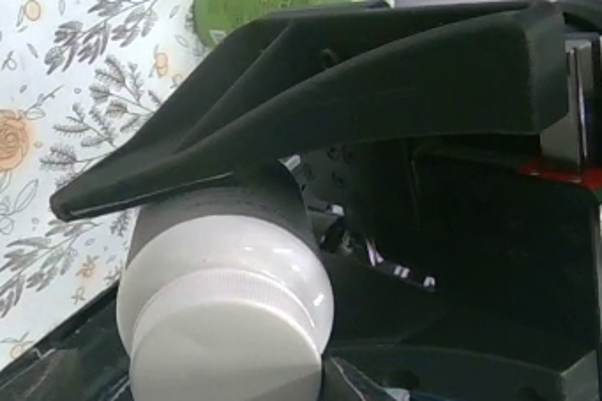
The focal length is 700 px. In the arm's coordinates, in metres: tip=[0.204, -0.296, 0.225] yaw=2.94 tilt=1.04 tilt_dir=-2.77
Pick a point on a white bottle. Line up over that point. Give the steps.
White bottle: at (226, 304)
Spot straight below the gripper: (197, 369)
Error right in the image ≈ -0.007 m, ignoring height (the point only appears right of the landing spot because of the viewpoint)
Error up in the image ≈ 0.020 m
Image right, in the arm's axes = (cos(yaw), sin(yaw)) = (cos(2.94), sin(2.94)) = (-0.980, 0.200)
Image up, in the arm's axes = (-sin(yaw), cos(yaw)) = (-0.200, -0.980)
Move = error right × image right + error up × image up = -0.007 × (-0.980, 0.200) + 0.020 × (-0.200, -0.980) = (0.003, -0.021) m
Goal = tip + move = (0.204, -0.296) + (0.003, -0.021) = (0.207, -0.317) m
Length of the move = √(0.003² + (-0.021)²) = 0.021 m
Lined up before the move (within 0.02 m)? 0.021 ≥ 0.02, so no
